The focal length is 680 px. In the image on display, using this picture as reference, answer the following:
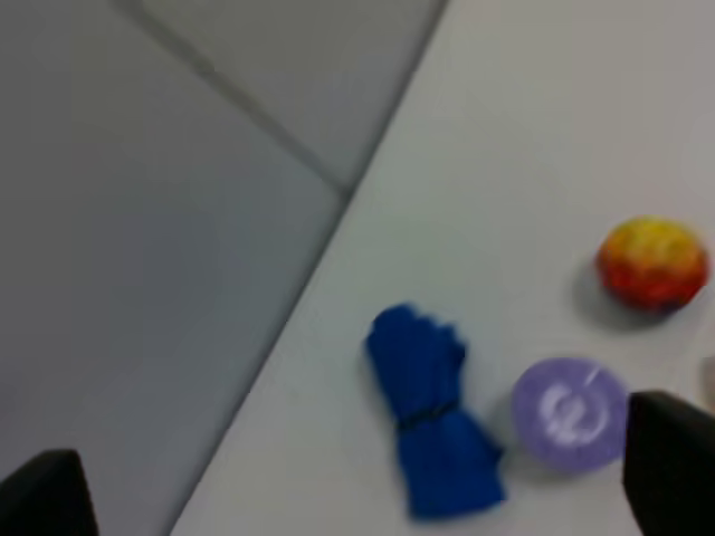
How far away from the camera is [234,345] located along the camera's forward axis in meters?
0.599

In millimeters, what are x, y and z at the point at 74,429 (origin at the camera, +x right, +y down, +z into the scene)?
(-210, 124, 512)

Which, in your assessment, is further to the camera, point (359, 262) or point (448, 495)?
point (359, 262)

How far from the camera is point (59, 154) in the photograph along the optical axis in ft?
1.408

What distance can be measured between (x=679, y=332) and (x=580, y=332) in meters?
0.063

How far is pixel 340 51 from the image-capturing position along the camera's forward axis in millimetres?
578

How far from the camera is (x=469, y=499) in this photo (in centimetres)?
45.2

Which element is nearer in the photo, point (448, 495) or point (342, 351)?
point (448, 495)

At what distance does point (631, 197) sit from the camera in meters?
0.500

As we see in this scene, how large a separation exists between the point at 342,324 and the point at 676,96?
311mm

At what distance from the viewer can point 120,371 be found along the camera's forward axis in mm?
519

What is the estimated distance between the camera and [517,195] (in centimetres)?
53.7

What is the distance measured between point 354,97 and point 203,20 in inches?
6.72

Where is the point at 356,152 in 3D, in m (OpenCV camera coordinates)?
(0.001, -0.103, 0.628)

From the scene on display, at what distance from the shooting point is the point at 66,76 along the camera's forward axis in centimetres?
41.6

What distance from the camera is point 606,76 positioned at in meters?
0.543

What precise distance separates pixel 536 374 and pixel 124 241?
0.299 m

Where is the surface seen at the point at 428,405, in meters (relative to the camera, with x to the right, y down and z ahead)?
(0.051, 0.100, 0.477)

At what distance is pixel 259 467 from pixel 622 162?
37.1 cm

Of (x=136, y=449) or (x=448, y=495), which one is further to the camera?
(x=136, y=449)

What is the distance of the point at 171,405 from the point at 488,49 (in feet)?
1.349
